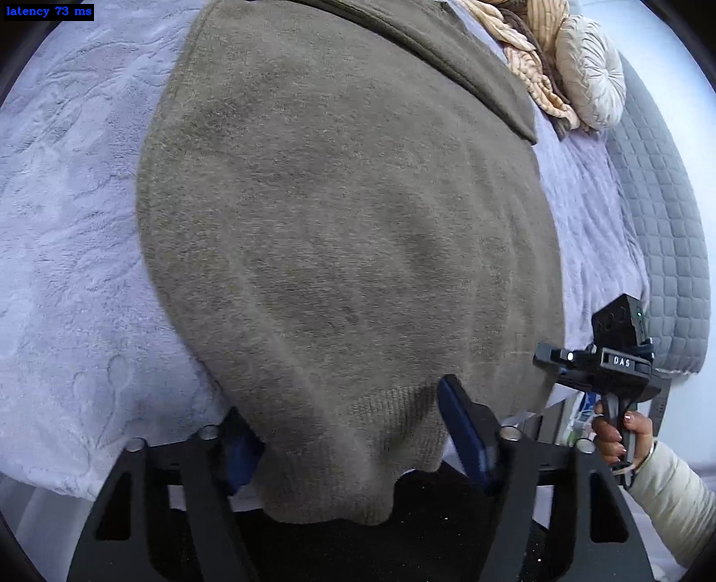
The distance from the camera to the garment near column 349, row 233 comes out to 122 mm.
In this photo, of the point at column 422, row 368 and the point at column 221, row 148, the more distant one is the point at column 422, row 368.
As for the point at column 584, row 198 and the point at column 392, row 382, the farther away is the point at column 584, row 198.
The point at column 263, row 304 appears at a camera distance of 105 mm.
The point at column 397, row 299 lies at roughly 131 mm from the camera.
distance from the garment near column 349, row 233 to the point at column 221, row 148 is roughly 72 mm
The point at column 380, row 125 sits 138 mm from the camera.
